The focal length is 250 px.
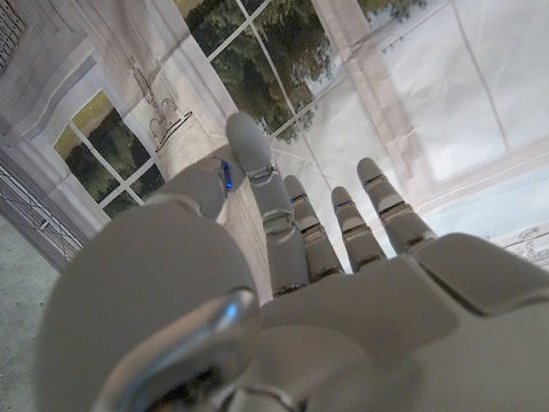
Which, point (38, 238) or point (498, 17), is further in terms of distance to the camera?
point (38, 238)

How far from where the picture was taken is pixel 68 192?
0.547 m

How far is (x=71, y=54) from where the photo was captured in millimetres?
442

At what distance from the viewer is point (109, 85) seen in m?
0.448

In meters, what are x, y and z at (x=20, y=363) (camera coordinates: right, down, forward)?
(-0.541, 0.311, 0.591)

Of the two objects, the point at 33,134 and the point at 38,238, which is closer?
the point at 33,134

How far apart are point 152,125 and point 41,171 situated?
27.3 cm

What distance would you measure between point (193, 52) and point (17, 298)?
2.188 ft

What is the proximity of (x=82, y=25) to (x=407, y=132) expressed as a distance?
1.635ft

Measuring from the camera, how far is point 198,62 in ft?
1.238

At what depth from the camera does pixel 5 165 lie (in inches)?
21.19

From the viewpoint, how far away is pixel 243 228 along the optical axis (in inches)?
17.14

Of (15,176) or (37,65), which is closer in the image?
(37,65)

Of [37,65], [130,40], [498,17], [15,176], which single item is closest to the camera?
[498,17]

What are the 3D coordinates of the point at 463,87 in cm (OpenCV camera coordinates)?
(20.4, -11.7, 25.9)

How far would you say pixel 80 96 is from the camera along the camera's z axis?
0.464 metres

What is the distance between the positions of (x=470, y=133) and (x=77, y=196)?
26.50 inches

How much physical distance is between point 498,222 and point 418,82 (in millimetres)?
208

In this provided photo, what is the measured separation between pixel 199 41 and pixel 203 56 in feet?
0.056

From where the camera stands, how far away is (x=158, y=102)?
0.419m

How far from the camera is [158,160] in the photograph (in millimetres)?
469

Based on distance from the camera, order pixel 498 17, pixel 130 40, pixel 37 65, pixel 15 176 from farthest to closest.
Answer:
pixel 15 176 > pixel 37 65 > pixel 130 40 > pixel 498 17

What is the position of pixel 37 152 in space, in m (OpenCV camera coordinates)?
(-0.446, -0.092, 0.528)
